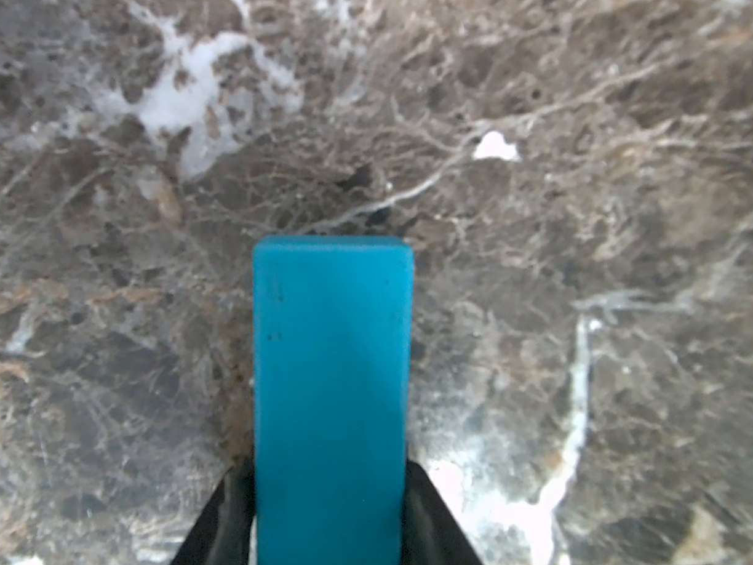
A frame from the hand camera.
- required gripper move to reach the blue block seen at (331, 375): right: 0 centimetres / up: 3 centimetres / back: 0 centimetres
